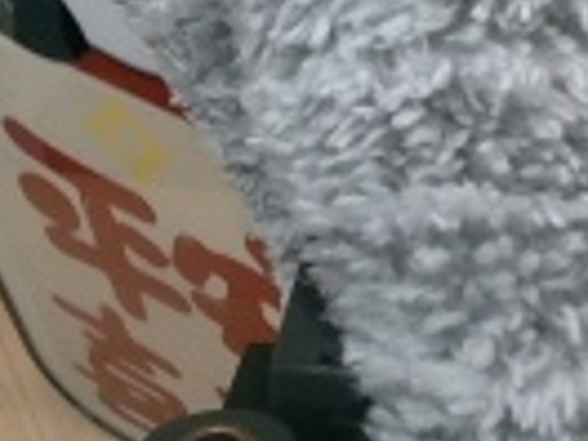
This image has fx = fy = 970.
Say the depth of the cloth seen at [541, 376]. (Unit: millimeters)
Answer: That's 68 mm.
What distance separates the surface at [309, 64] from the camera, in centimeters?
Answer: It's about 7.3 cm away.
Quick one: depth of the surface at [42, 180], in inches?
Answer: I'd say 8.5 in.
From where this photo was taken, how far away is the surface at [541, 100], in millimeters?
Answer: Somewhere near 68 mm.
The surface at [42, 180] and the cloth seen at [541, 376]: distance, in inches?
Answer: ~6.5 in
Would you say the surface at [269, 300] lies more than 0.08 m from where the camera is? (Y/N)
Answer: Y
